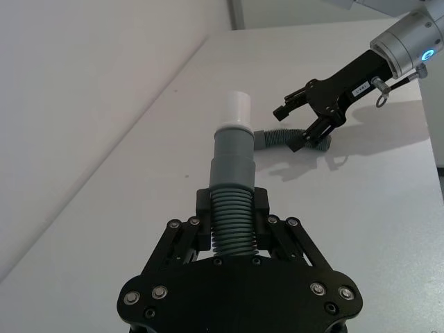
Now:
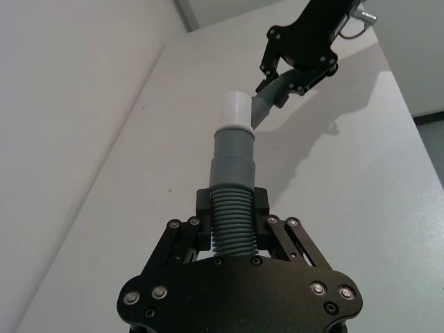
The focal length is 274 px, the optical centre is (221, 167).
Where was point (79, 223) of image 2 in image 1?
[97, 187]
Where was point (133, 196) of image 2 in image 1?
[154, 175]
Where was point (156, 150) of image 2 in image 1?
[184, 137]
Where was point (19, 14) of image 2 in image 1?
out of view
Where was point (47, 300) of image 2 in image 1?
[54, 250]
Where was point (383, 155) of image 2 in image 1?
[405, 198]
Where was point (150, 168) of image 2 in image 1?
[175, 152]
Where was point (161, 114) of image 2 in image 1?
[195, 103]
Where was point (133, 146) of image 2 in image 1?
[162, 127]
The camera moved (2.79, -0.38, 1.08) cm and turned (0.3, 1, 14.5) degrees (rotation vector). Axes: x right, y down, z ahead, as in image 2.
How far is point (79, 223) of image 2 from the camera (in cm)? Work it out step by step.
Same point in image 1: (97, 187)
Lens distortion: small
Corrected for the turn = (97, 187) rotated by (-0.3, -1, -14.5) degrees = (100, 220)
Parallax in x = 100 - 79 = 21 px
Pixels from centre = 100 - 221 = -121 px
Depth = (focal length * move right - pixels from centre * move ahead) / parallax = (274 * 2.79 - (-121) * 1.08) / 21 = (764.46 - (-130.68)) / 21 = 895.14 / 21 = 42.6 cm
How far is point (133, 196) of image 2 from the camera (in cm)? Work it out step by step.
Same point in image 1: (154, 175)
Lens distortion: small
Corrected for the turn = (154, 175) rotated by (-0.3, -1, -14.5) degrees = (153, 194)
Parallax in x = 153 - 133 = 20 px
Pixels from centre = 153 - 221 = -68 px
Depth = (focal length * move right - pixels from centre * move ahead) / parallax = (274 * 2.79 - (-68) * 1.08) / 20 = (764.46 - (-73.44)) / 20 = 837.9 / 20 = 41.9 cm
